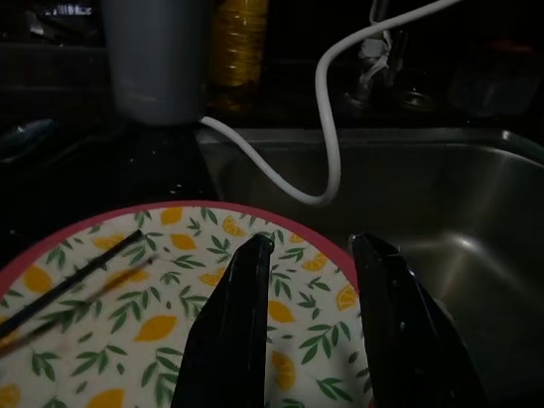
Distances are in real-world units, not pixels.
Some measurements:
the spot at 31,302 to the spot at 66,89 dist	34.6 centimetres
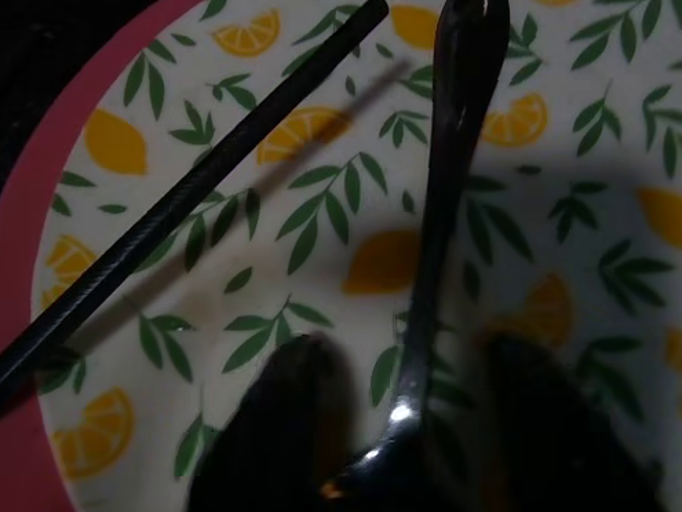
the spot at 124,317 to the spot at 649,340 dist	10.6 centimetres
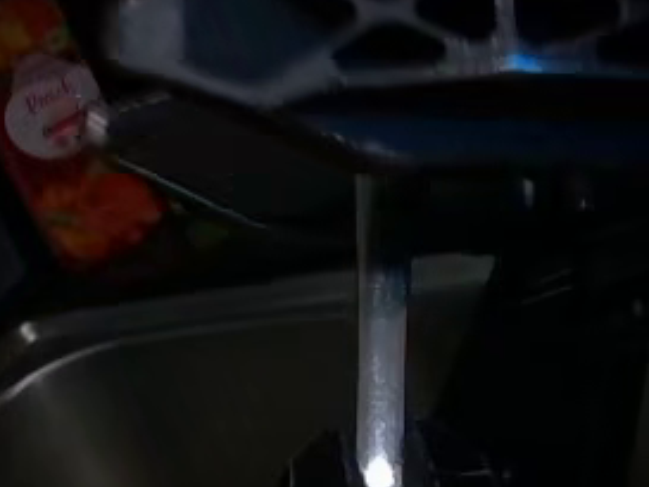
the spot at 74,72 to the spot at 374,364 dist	63.6 centimetres
